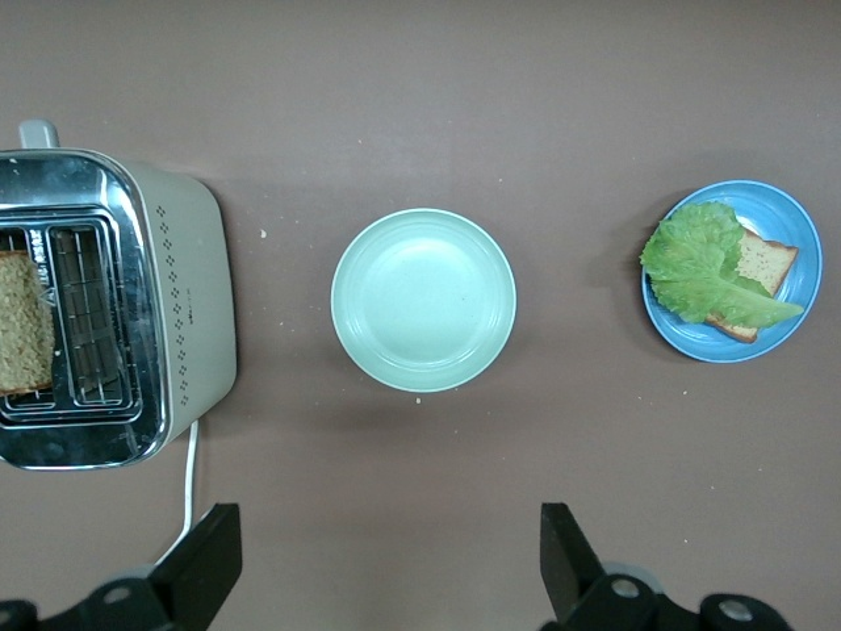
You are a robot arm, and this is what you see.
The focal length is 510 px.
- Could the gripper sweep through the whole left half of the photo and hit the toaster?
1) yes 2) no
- 1) yes
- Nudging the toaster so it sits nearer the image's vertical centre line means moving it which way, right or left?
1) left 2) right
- 2) right
